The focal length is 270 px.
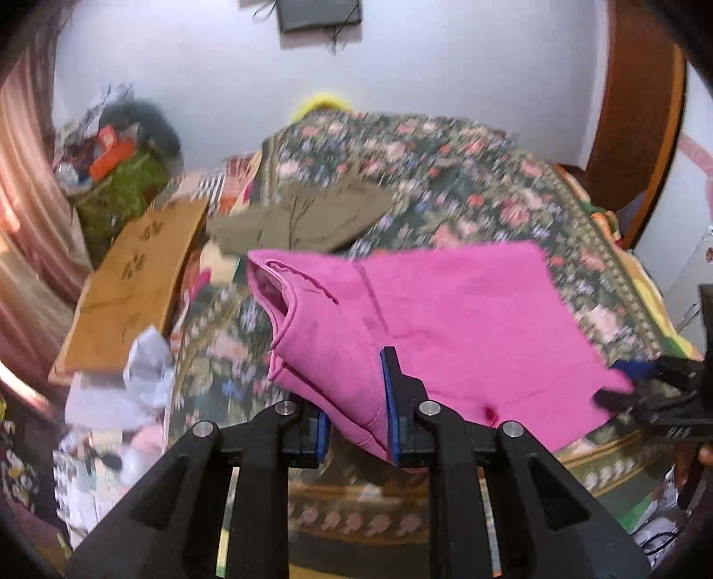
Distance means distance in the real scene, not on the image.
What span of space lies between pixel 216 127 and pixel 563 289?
5.365 ft

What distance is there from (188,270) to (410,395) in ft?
1.819

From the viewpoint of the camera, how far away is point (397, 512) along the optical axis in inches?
4.73

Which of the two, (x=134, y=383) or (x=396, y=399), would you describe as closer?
(x=396, y=399)

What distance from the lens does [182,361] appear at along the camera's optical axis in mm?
269

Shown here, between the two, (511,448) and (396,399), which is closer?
(511,448)

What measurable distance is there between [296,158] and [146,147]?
1.160m

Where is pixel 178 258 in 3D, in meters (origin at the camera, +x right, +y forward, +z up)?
(-0.374, 0.480, 0.061)

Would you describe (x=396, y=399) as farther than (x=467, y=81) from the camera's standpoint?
No

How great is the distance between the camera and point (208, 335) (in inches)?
11.84

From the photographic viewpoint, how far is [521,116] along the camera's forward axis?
4.472 feet

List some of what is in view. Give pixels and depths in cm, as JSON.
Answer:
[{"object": "flowered bedspread", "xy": [468, 178], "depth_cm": 42.6}, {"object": "cardboard box", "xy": [134, 285], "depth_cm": 43.6}]

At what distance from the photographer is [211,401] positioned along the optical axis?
9.47 inches

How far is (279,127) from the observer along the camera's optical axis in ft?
4.179

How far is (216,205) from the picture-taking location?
0.729 meters

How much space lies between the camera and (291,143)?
0.624 m

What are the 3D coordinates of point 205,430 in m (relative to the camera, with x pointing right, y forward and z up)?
(-0.046, 0.064, -0.043)

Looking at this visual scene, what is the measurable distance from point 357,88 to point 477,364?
150.4cm
